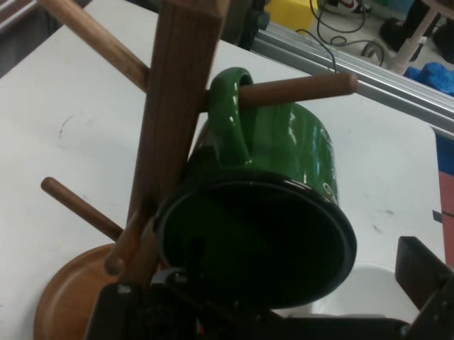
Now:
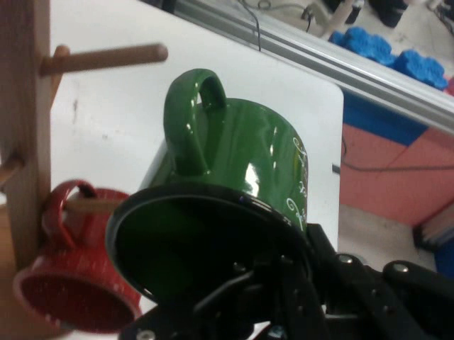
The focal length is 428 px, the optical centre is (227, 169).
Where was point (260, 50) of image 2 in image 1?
hidden
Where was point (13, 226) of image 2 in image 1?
[121, 275]
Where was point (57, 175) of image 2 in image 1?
hidden
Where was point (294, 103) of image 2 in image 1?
[383, 142]
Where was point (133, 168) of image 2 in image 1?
hidden
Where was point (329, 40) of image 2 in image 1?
[405, 76]
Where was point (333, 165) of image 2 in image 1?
[434, 211]
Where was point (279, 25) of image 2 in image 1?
[356, 62]
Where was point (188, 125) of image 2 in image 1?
moved
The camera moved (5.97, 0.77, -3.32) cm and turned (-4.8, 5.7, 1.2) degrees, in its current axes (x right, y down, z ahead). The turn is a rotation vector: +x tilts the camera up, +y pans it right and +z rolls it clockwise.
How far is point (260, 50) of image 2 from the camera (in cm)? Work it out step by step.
Same point in image 1: hidden, so can't triangulate
Depth ≈ 91.0 cm
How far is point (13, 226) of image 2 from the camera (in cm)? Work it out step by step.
Same point in image 1: (121, 275)
Lens distortion: small
Without the rotation = (121, 275) rotated by (4.8, -5.7, -1.2) degrees = (79, 243)
Shift in x = 79 − 13 = 66 px
Pixels from centre = 79 − 227 = -148 px
Depth = (focal length × move right − pixels from centre × move ahead) / shift = (428 × 5.97 − (-148) × (-3.32)) / 66 = (2555.16 − 491.36) / 66 = 2063.8 / 66 = 31.3 cm
